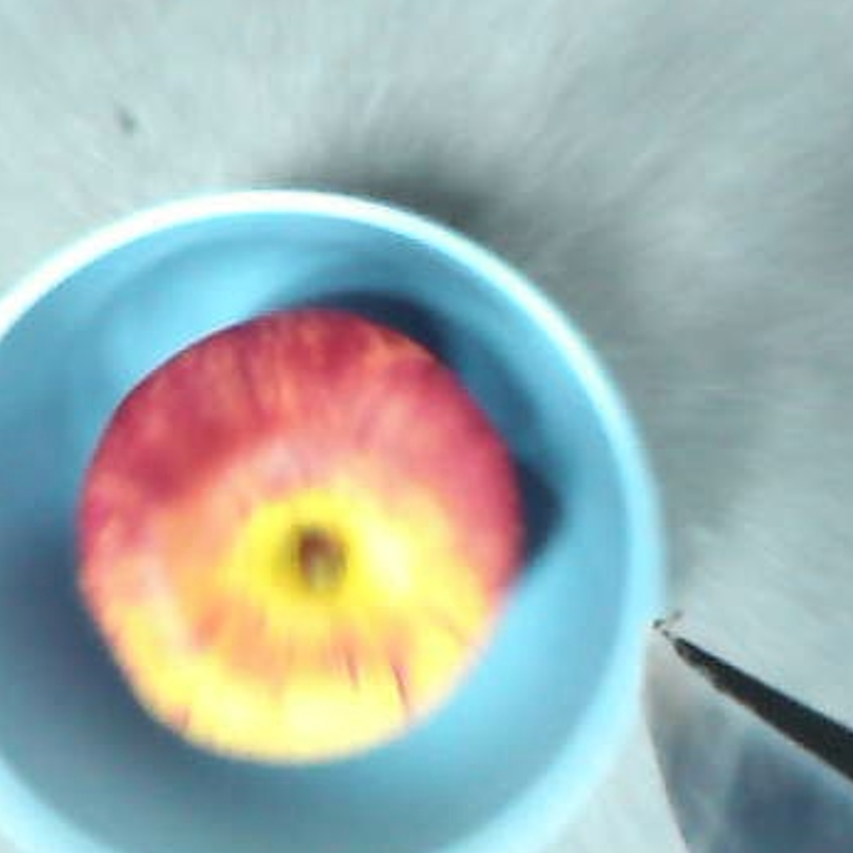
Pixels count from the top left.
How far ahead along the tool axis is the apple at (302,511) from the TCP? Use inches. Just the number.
1.4
